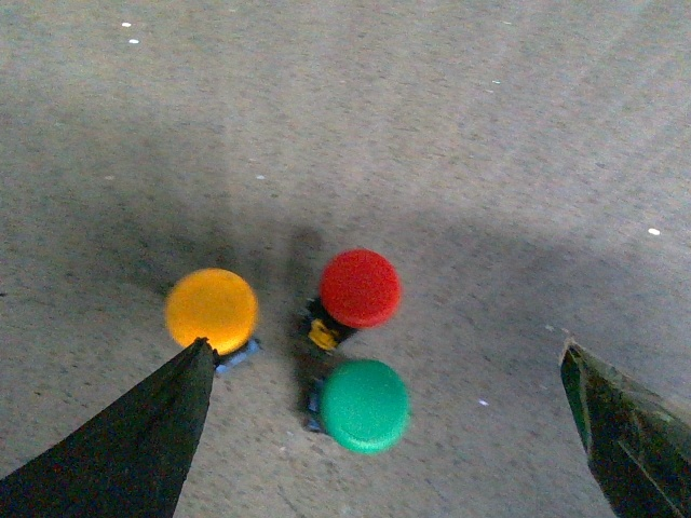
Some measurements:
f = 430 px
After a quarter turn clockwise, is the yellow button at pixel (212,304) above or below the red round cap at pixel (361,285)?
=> above
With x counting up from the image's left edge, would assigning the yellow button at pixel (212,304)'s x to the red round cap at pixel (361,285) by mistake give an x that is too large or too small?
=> too small
